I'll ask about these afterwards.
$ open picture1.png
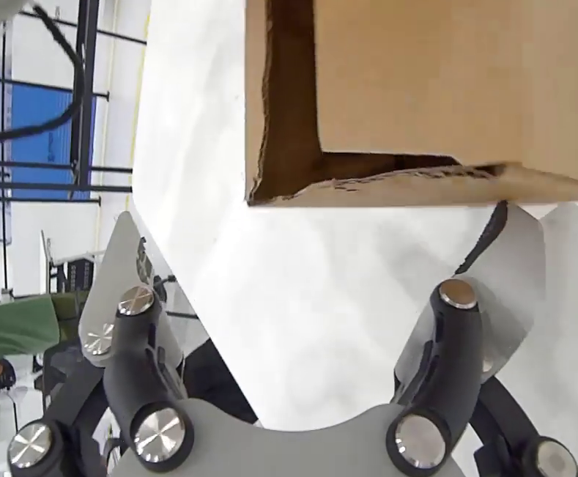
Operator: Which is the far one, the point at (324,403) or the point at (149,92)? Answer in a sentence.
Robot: The point at (149,92) is deeper.
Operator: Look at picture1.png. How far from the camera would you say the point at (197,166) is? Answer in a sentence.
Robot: That's 14.6 in.
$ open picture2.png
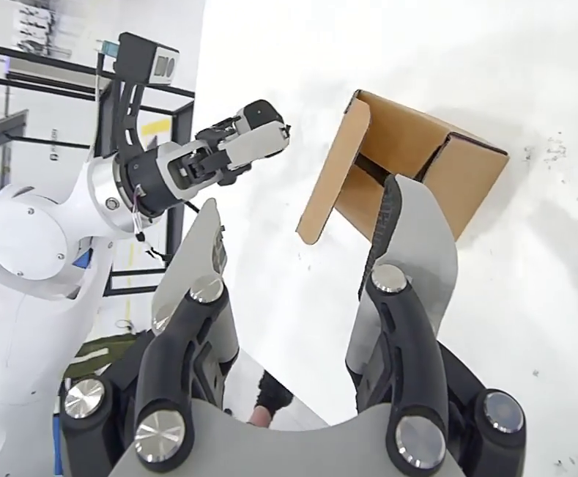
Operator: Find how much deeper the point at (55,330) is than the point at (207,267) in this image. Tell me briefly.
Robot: 9.3 in more distance.
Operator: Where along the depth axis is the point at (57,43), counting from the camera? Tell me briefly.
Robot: Around 138.5 in.
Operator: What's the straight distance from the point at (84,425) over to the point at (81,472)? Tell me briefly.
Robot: Looks like 0.3 in.
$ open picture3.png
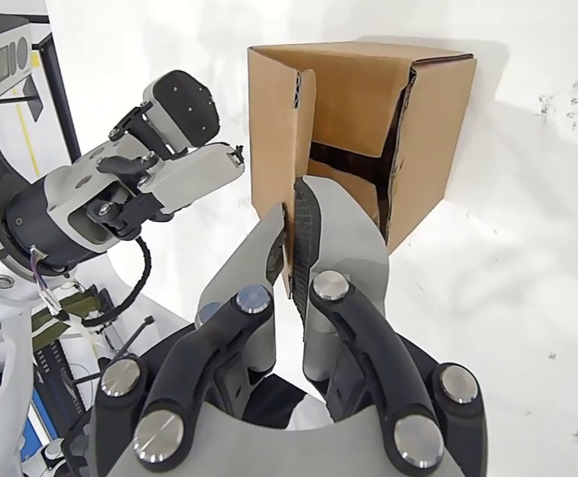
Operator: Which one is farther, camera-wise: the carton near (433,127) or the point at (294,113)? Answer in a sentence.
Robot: The carton near (433,127) is the more distant one.
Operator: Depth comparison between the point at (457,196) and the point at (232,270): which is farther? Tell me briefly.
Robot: The point at (457,196).
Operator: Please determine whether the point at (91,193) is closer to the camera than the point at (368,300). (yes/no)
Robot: No.
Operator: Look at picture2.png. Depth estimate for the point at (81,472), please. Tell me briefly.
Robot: 2.6 in or so.
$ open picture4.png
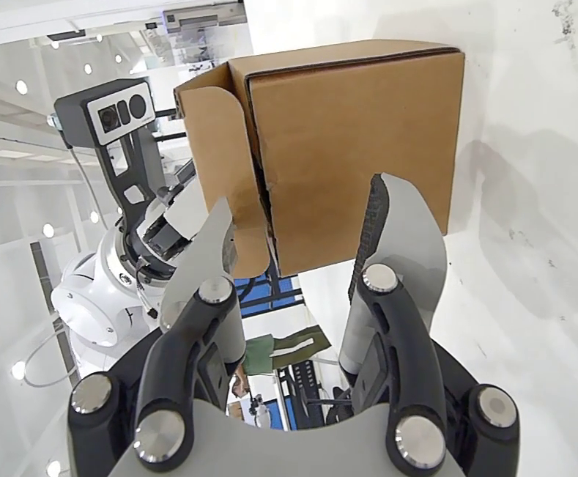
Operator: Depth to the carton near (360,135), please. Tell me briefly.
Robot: 4.8 in or so.
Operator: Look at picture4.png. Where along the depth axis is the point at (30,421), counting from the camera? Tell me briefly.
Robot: 156.5 in, roughly.
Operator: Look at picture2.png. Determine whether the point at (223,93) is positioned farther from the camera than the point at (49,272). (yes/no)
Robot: Yes.
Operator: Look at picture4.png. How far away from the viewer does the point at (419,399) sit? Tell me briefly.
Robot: 2.6 in from the camera.
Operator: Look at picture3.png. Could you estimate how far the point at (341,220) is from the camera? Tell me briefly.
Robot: Roughly 4.1 in from the viewpoint.
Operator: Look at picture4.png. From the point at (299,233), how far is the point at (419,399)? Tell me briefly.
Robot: Estimated: 3.1 in.
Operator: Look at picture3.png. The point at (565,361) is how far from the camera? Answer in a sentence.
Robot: It's roughly 7.7 in from the lens.
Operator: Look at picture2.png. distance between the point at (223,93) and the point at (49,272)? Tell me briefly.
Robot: Straight line: 16.0 in.
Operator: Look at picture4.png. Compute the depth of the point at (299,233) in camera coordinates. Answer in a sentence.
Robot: It's roughly 5.4 in from the lens.
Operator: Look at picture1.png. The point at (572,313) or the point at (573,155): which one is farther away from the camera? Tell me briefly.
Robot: The point at (572,313).
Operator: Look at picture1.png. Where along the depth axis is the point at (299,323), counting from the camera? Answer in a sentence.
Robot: The point at (299,323) sits about 9.2 in away.
